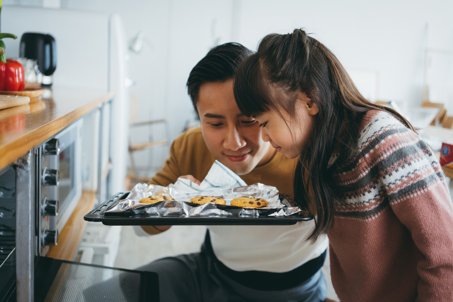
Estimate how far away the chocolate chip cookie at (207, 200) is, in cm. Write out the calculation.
Edge pixels: (190, 199), (225, 200)
Physical size ≈ 8.6 cm
Apparent size = sqrt((225 - 190)^2 + (200 - 199)^2) = 35 px
Focal length ≈ 310 px
Distance = focal length * physical size / apparent size = 310 * 8.6 / 35 = 76.2 cm
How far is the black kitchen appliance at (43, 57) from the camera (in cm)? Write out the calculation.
Edge pixels: (43, 33), (43, 84)
Physical size ≈ 24.0 cm
Apparent size = 84 - 33 = 51 px
Distance = focal length * physical size / apparent size = 310 * 24.0 / 51 = 145.9 cm
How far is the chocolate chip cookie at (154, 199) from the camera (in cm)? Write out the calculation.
Edge pixels: (139, 201), (171, 197)
Physical size ≈ 7.9 cm
Apparent size = sqrt((171 - 139)^2 + (201 - 197)^2) = 32 px
Distance = focal length * physical size / apparent size = 310 * 7.9 / 32 = 76.5 cm
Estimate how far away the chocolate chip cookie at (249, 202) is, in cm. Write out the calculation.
Edge pixels: (230, 201), (268, 203)
Physical size ≈ 9.2 cm
Apparent size = sqrt((268 - 230)^2 + (203 - 201)^2) = 38 px
Distance = focal length * physical size / apparent size = 310 * 9.2 / 38 = 75.1 cm
